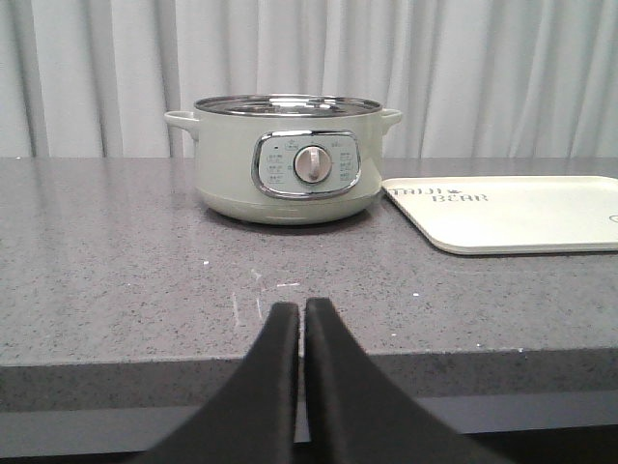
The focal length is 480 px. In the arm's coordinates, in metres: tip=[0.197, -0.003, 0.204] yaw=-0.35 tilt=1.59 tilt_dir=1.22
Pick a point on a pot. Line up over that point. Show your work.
Pot: at (289, 160)
Where the gripper would land: below the picture
Gap right in the picture ≈ -0.003 m
Gap up in the picture ≈ 0.394 m
Picture right, in the arm's axes = (cos(yaw), sin(yaw)) = (cos(-0.35), sin(-0.35)) = (0.939, -0.343)
Picture up, in the arm's axes = (-sin(yaw), cos(yaw)) = (0.343, 0.939)
Move = gap right × picture right + gap up × picture up = -0.003 × (0.939, -0.343) + 0.394 × (0.343, 0.939) = (0.132, 0.371) m
Target = tip + move = (0.197, -0.003) + (0.132, 0.371) = (0.329, 0.368) m
Distance to move = √(0.132² + 0.371²) = 0.394 m
Lined up before moving (within 0.02 m)? 0.394 ≥ 0.02, so no
